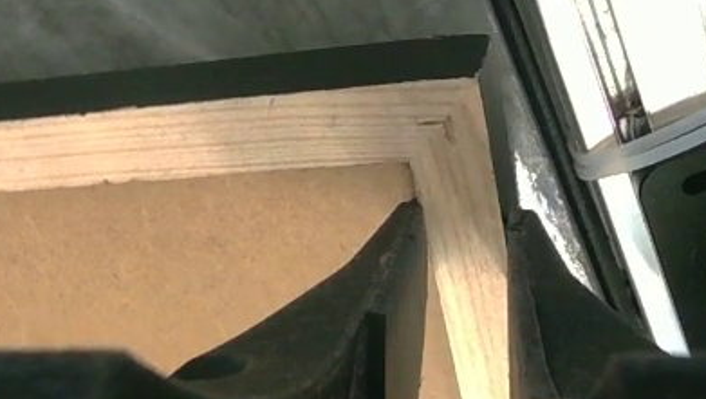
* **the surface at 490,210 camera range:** 15.7 centimeters.
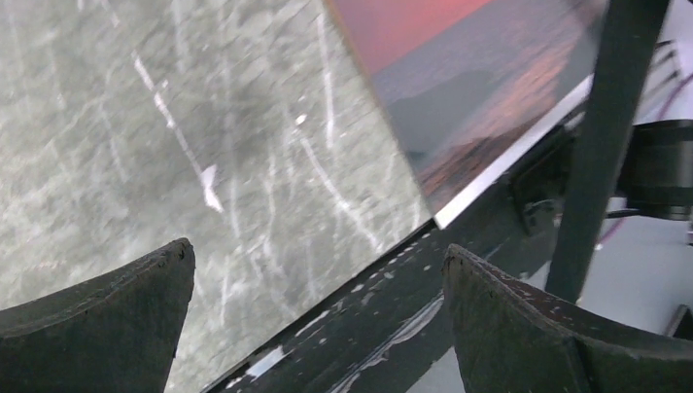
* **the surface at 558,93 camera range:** 47.0 centimeters.
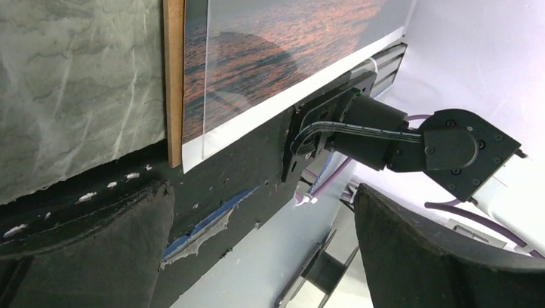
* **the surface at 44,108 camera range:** 9.1 centimeters.
